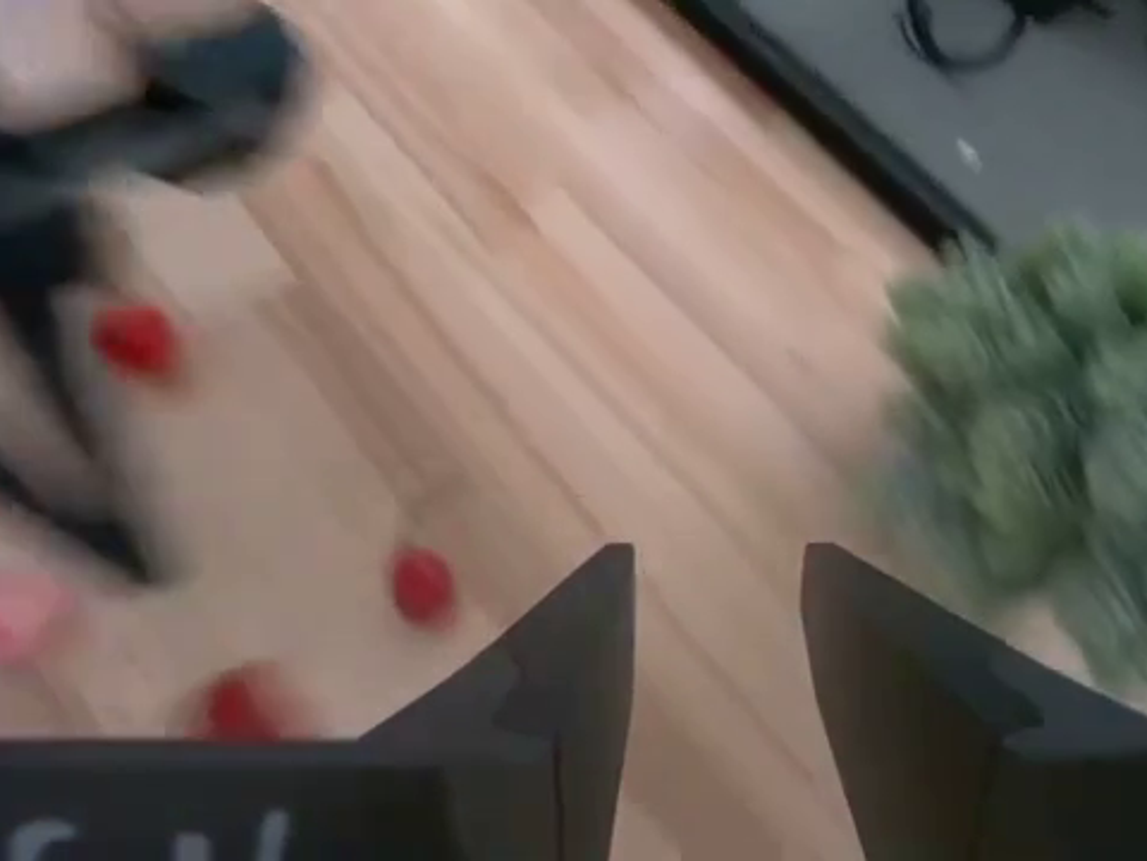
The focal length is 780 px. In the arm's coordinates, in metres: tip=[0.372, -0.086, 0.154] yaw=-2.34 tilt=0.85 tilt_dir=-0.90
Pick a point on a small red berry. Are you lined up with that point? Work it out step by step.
Small red berry: at (419, 572)
Where the gripper would land if it went straight down: (613, 723)
Gap right in the image ≈ -0.067 m
Gap up in the image ≈ 0.041 m
Image right, in the arm's axes = (cos(yaw), sin(yaw)) = (cos(-2.34), sin(-2.34)) = (-0.696, -0.718)
Image up, in the arm's axes = (-sin(yaw), cos(yaw)) = (0.718, -0.696)
Move = gap right × image right + gap up × image up = -0.067 × (-0.696, -0.718) + 0.041 × (0.718, -0.696) = (0.076, 0.020) m
New position = tip + move = (0.372, -0.086) + (0.076, 0.020) = (0.448, -0.066) m
Length of the move = √(0.076² + 0.020²) = 0.079 m
Lined up (within 0.02 m)? 0.079 ≥ 0.02, so no
